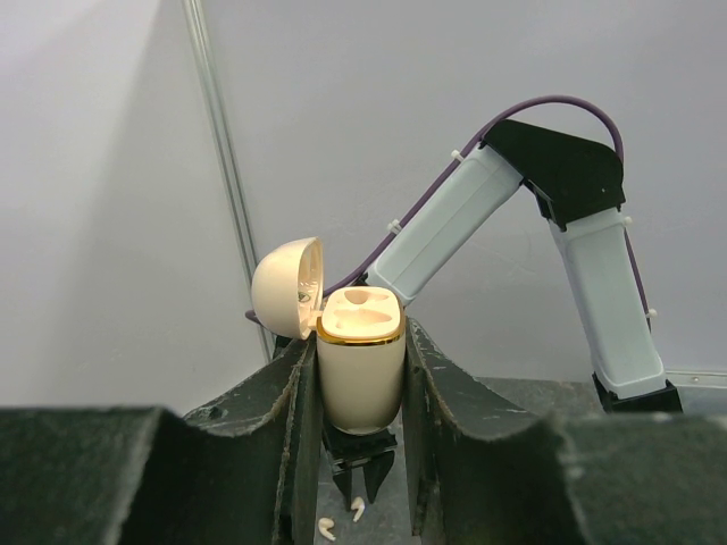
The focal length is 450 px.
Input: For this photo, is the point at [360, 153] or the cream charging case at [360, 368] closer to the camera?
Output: cream charging case at [360, 368]
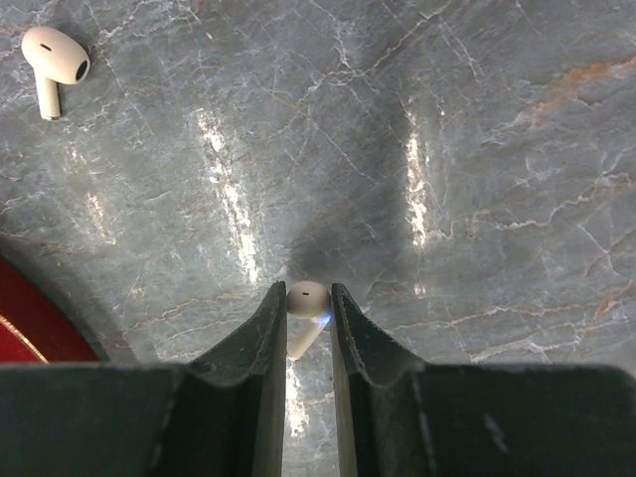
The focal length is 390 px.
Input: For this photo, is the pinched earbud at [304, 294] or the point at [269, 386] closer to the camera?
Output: point at [269, 386]
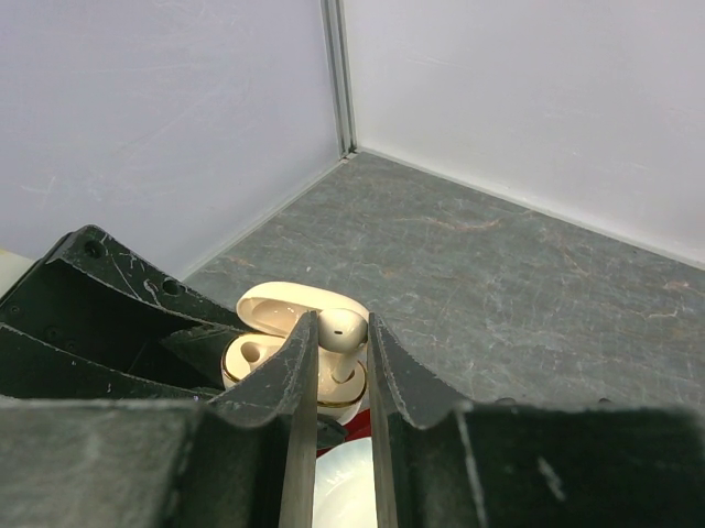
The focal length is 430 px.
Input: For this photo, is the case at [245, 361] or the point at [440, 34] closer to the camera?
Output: case at [245, 361]
